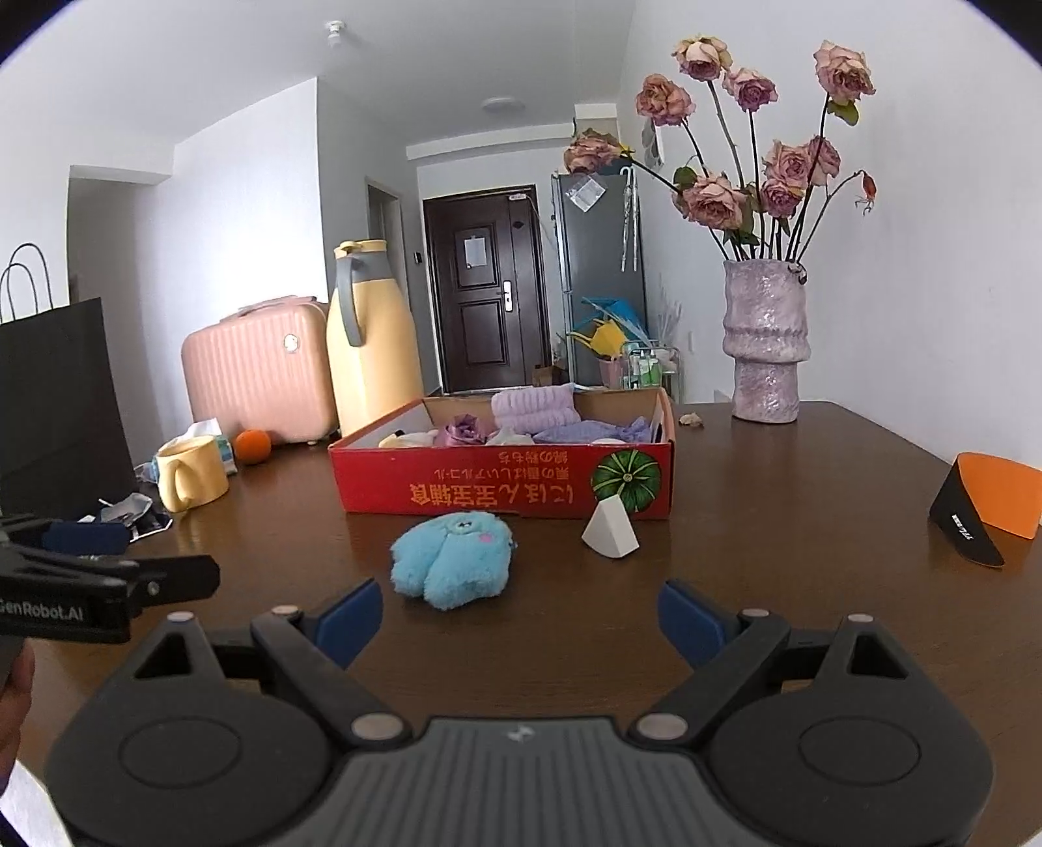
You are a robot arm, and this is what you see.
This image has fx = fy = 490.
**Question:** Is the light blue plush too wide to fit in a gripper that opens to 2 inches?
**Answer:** yes

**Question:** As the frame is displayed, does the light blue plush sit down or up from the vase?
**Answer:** down

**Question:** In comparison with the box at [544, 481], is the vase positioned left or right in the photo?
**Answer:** right

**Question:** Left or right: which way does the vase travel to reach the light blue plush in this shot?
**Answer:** left

